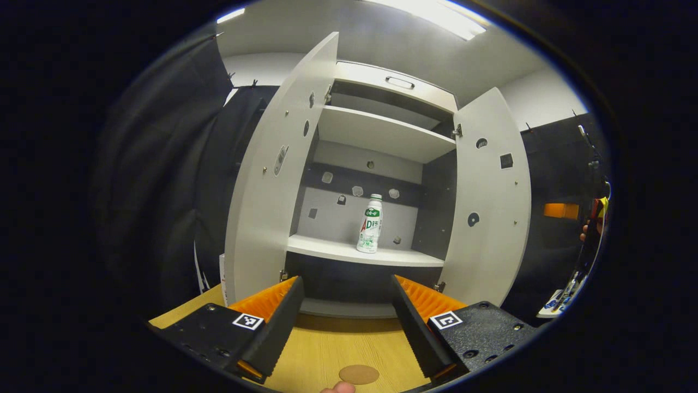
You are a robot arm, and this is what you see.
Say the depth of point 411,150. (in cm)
63.9 centimetres
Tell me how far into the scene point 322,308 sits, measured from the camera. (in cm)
40.1 centimetres
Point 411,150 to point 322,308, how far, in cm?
70.2 centimetres
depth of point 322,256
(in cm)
41.0 centimetres
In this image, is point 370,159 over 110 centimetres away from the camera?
No
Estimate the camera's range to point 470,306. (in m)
0.064 metres
